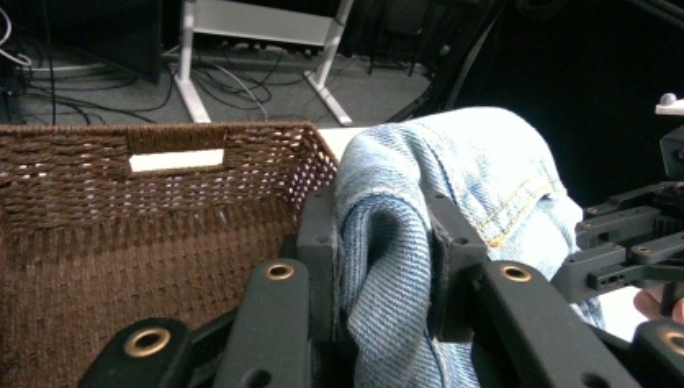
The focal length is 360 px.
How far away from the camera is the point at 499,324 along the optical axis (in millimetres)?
62

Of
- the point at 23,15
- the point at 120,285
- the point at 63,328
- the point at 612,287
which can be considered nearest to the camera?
the point at 612,287

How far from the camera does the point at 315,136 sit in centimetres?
36.0

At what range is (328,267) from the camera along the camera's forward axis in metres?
0.080

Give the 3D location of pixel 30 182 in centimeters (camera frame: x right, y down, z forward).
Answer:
(-23.7, -0.9, 26.7)

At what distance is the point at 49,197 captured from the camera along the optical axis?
285 millimetres

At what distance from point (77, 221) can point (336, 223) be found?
0.328 meters

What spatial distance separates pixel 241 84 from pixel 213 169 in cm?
160.5

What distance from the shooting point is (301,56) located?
7.375 feet

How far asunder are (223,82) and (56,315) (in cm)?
167.0

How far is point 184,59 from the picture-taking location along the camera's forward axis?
154.6cm

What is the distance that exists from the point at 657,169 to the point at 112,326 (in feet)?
4.808

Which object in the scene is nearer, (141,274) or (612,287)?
(612,287)

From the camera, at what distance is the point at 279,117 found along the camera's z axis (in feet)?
5.689

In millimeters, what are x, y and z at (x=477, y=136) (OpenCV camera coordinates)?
(55, -23, 144)

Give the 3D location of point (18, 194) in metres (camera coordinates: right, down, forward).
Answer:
(-0.248, 0.000, 0.269)

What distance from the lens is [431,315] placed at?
0.084m

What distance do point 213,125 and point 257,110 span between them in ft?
4.808

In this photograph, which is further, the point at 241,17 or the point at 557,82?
the point at 241,17

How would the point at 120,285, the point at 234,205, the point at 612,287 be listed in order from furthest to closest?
the point at 234,205, the point at 120,285, the point at 612,287

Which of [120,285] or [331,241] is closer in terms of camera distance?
[331,241]

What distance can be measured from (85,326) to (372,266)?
0.953 feet

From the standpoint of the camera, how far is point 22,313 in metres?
0.265
